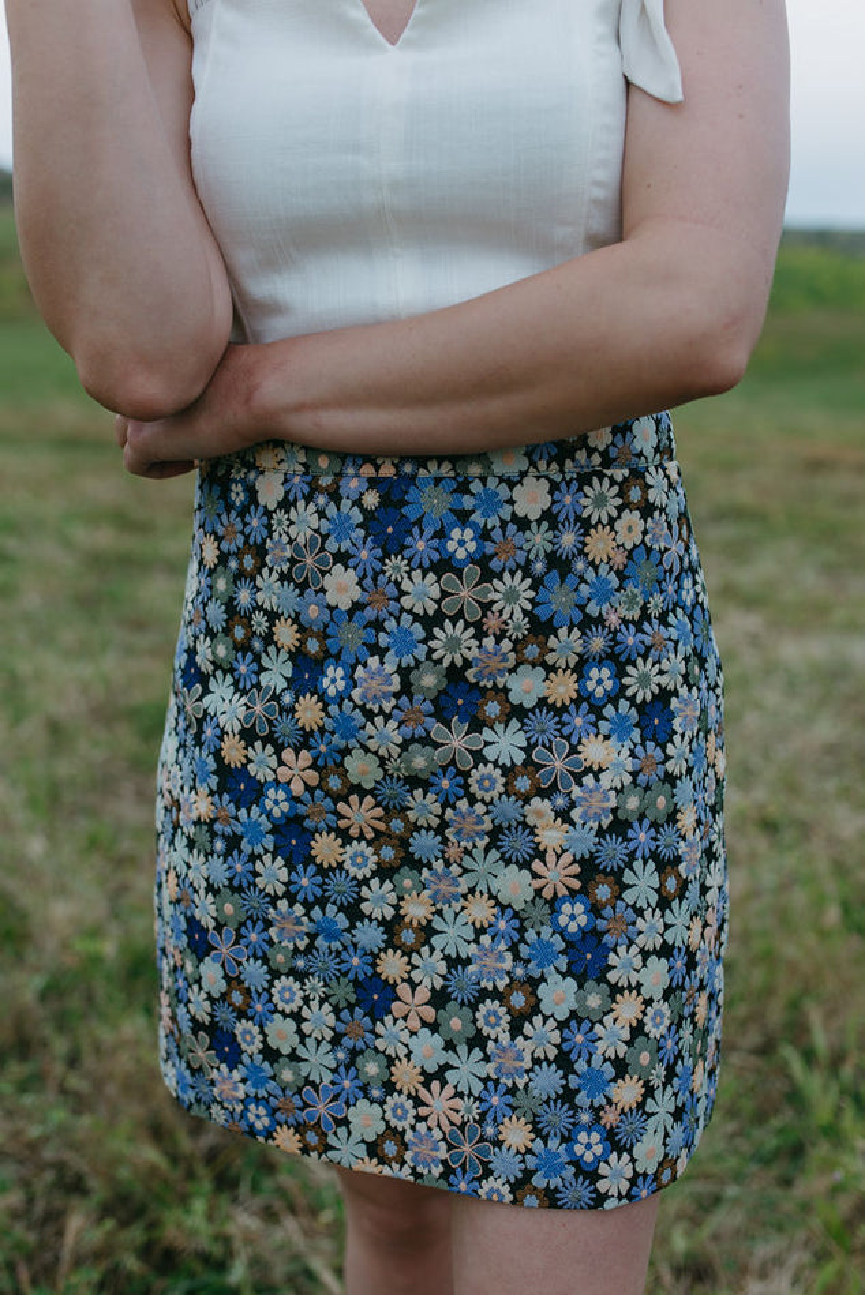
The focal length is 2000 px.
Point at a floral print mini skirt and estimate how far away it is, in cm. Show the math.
Pixel: (450, 818)
Edge pixels: (429, 458), (467, 1194)
Span in pixels = √((467 - 429)² + (1194 - 458)²) = 737 px
Real span ≈ 43.0 cm
Distance from the camera = focal length × real span / span in pixels = 2000 × 43.0 / 737 = 116.7 cm
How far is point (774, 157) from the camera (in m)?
1.08
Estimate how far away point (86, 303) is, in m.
1.12
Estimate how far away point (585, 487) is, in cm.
113.3
